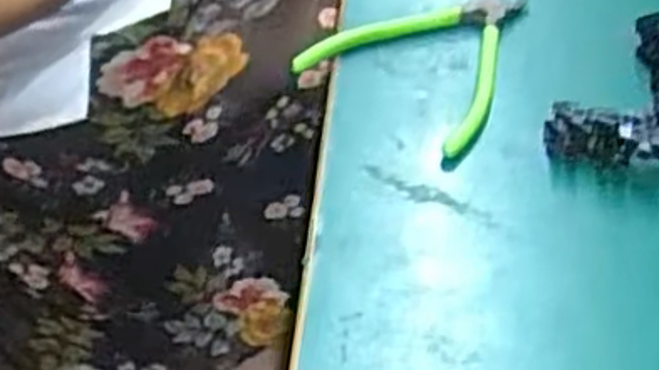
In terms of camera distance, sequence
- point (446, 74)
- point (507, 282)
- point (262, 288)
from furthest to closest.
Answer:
point (262, 288)
point (446, 74)
point (507, 282)

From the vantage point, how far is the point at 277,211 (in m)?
0.953

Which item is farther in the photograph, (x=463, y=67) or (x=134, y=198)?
(x=134, y=198)

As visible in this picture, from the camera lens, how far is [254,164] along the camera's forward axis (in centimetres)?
90.4

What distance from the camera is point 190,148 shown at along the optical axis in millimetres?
868

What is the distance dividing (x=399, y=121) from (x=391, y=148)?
21mm

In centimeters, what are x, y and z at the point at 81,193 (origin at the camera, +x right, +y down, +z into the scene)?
(-21.3, 0.7, 89.3)

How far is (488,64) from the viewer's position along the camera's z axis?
1.908 feet

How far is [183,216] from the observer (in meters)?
0.939

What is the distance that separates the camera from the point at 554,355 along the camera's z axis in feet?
1.480

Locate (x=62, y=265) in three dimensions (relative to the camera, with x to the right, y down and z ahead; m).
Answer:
(-0.248, 0.075, 0.969)

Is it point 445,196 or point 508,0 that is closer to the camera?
point 445,196

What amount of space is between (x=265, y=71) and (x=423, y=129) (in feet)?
0.986

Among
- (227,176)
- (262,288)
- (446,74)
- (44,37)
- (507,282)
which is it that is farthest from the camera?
(262,288)

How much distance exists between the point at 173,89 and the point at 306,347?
395 millimetres

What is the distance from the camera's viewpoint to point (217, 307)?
1031 mm

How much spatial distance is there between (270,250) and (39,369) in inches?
10.95

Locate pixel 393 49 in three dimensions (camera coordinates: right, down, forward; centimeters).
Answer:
(3.7, -7.9, 59.7)

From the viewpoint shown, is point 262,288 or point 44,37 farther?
point 262,288

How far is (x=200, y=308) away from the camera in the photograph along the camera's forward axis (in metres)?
1.030

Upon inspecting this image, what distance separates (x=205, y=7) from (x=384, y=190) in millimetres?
369

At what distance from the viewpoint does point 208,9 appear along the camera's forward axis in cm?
83.1

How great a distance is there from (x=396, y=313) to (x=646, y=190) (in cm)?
14.2
